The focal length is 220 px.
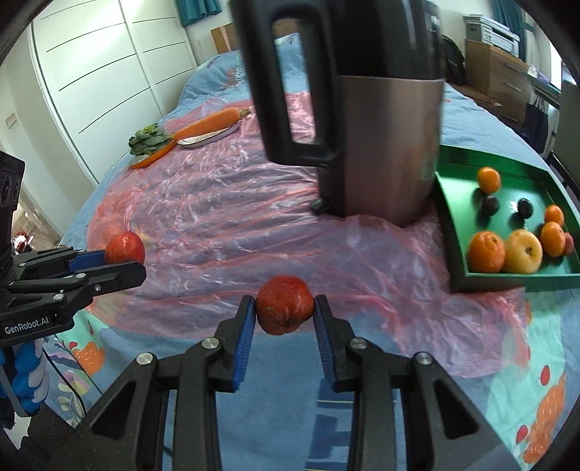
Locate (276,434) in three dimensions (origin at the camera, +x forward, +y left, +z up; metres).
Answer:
(0.120, 0.005, -0.143)

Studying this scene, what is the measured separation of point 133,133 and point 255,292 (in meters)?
1.393

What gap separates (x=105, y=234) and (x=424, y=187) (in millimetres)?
500

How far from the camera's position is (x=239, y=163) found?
1.122 ft

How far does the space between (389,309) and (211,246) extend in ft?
0.637

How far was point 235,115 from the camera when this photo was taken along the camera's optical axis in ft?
1.524

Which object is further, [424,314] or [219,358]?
[424,314]

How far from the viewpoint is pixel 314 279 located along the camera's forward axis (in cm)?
18.7

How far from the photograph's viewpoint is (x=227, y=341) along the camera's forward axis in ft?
0.266

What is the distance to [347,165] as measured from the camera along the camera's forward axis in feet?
0.622

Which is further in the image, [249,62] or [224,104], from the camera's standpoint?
[224,104]

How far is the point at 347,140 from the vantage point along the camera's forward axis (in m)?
0.170

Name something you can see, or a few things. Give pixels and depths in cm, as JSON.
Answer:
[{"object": "tall metal kettle", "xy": [392, 145], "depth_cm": 15.4}, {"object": "smaller red apple", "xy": [285, 309], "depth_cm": 10.7}, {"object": "green rectangular tray", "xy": [453, 232], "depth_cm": 16.6}]

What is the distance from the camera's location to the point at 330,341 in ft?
0.271

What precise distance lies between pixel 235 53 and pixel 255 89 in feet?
4.684

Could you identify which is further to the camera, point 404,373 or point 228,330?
point 228,330

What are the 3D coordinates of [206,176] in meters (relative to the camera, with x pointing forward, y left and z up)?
(0.346, 0.129, 0.110)

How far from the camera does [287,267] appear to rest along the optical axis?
0.200 metres
